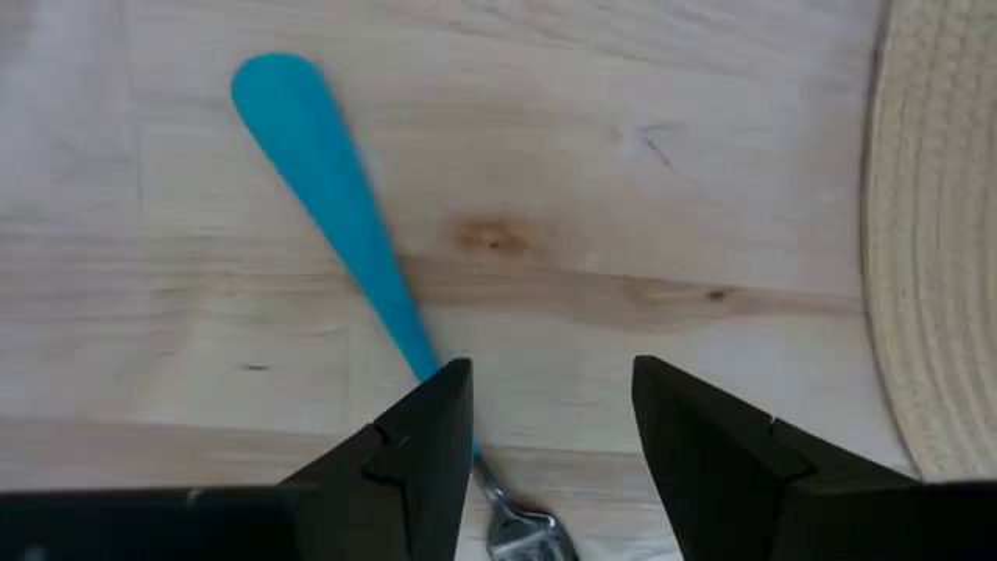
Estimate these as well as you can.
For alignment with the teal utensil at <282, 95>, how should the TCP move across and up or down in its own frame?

It's 5.7 cm to the left and 5.7 cm up.

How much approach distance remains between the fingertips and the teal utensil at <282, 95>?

1.8 cm along the approach axis.

